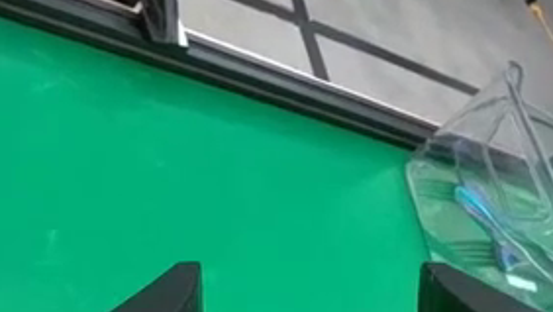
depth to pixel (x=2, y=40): 308 mm
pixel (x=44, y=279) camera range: 253 mm
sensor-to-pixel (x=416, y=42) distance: 2759 mm
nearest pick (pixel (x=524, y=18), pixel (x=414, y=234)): Pixel (x=414, y=234)
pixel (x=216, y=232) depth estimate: 329 mm
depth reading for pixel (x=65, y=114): 308 mm
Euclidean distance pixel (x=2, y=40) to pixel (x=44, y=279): 127 mm
